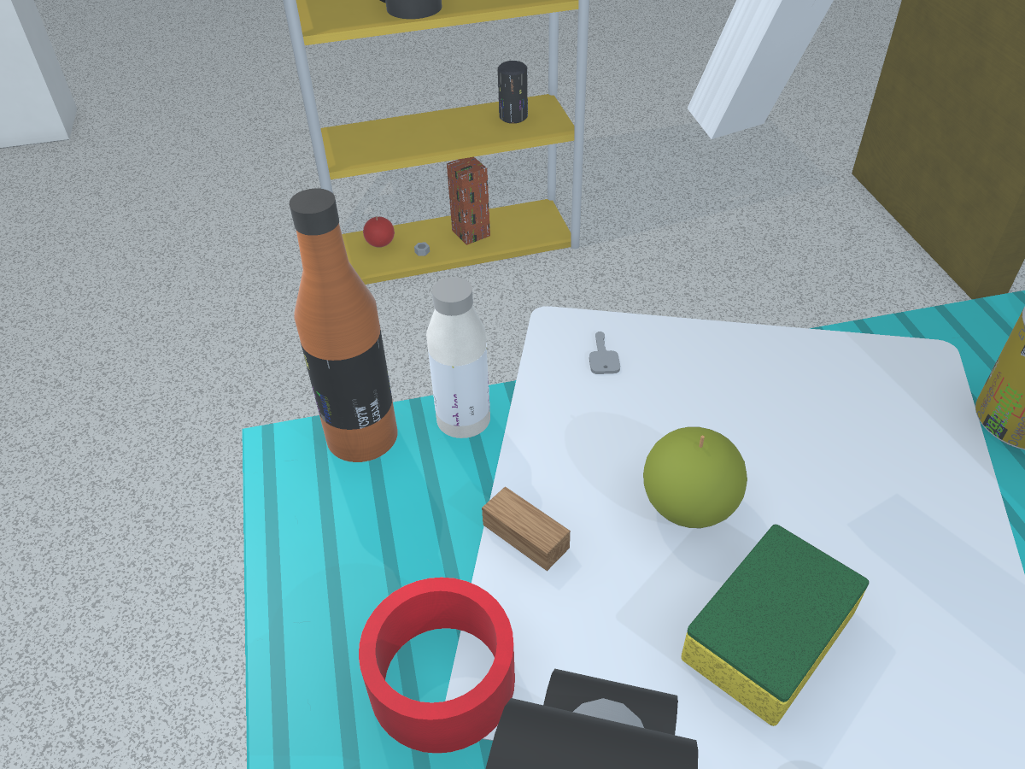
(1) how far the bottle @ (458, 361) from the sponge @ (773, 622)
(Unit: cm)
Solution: 29.1
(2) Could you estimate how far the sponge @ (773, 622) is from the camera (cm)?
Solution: 55.9
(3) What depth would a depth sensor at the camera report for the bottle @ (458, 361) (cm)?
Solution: 66.9
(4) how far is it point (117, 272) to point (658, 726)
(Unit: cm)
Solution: 205.6
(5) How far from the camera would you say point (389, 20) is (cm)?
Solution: 169.7
